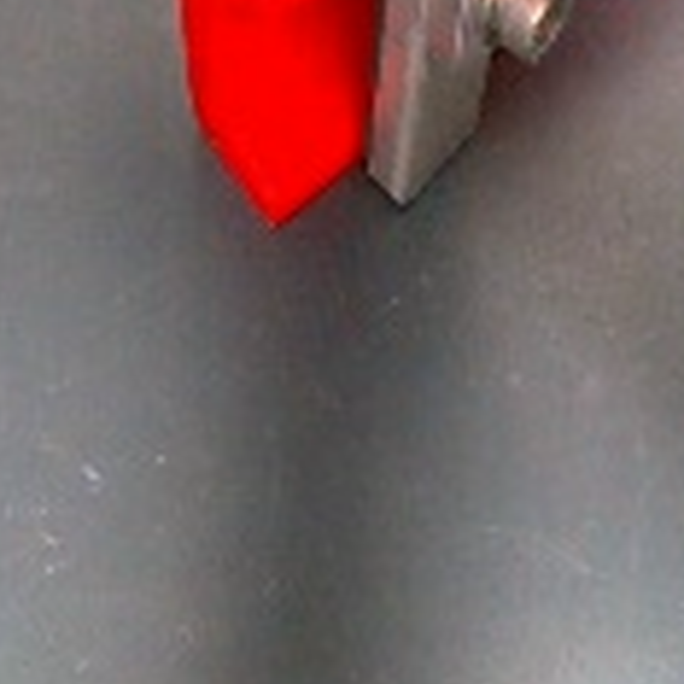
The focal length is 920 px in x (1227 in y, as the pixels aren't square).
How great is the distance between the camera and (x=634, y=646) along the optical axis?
0.380ft

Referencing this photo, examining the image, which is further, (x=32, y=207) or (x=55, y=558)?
(x=32, y=207)

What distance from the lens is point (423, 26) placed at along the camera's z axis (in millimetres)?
127

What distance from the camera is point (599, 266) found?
13.9 cm

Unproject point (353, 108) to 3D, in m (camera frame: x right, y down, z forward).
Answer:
(0.002, -0.028, 0.144)

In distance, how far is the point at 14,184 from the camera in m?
0.141

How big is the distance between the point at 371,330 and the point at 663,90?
0.062 metres

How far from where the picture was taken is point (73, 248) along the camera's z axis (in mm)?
137

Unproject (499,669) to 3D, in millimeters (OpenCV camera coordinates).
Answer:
(19, 29, 114)

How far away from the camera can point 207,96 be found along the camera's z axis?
14.4 centimetres

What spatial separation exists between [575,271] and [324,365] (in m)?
0.039

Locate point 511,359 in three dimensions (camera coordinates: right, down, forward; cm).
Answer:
(2.4, 0.2, 13.2)

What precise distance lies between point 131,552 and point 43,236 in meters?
0.042

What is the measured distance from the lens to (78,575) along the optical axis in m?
0.116

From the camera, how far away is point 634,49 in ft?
0.516

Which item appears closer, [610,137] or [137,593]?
[137,593]

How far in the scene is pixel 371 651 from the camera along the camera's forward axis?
11.4 cm

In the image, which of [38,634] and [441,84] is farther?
[441,84]

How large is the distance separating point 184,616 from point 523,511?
0.045 meters

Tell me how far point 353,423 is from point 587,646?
0.036 metres

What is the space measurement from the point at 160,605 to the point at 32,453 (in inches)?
0.97
